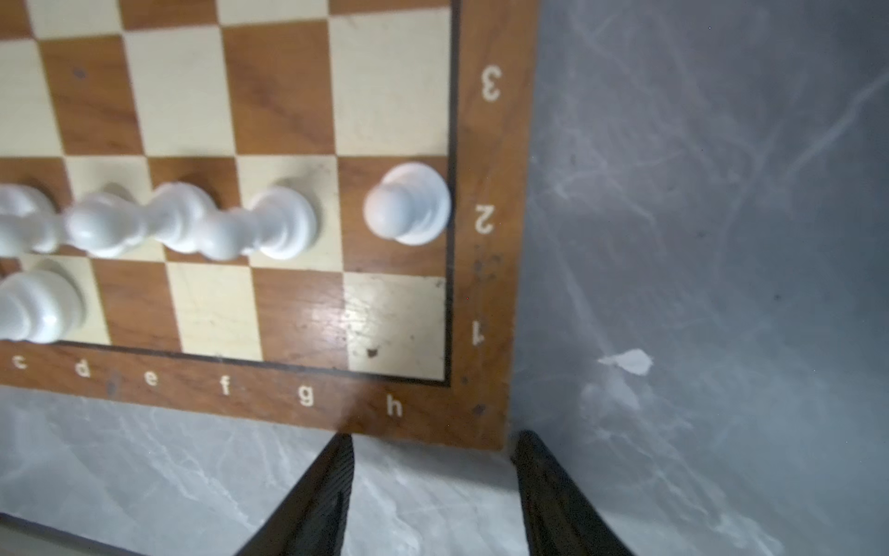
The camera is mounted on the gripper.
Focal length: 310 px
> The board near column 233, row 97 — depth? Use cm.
Roughly 7.2 centimetres
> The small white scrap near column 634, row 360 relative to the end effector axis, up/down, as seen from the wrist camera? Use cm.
Up: 2.8 centimetres
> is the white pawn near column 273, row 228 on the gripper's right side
No
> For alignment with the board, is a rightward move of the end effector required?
No
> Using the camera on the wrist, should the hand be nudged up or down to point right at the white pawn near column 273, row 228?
Up
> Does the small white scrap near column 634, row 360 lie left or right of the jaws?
Right
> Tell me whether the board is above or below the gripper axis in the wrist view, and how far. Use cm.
Up: 8.8 centimetres
